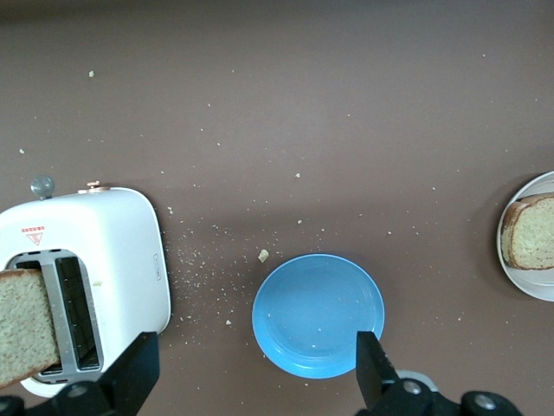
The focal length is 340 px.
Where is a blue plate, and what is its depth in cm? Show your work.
Location: (316, 299)
Edges: (275, 364), (358, 266)
Apparent size = sqrt((358 - 275)^2 + (364 - 266)^2) = 128 px
Physical size ≈ 19.8 cm
Depth = focal length * physical size / apparent size = 340 * 19.8 / 128 = 52.6 cm
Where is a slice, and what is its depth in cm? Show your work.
Location: (28, 338)
Edges: (29, 269), (29, 375)
Apparent size = 375 - 269 = 106 px
Physical size ≈ 10.6 cm
Depth = focal length * physical size / apparent size = 340 * 10.6 / 106 = 34.0 cm
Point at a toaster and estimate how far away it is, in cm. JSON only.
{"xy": [93, 240], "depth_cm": 34.8}
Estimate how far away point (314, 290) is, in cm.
51.3
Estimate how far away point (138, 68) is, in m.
0.477
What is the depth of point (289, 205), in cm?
50.3
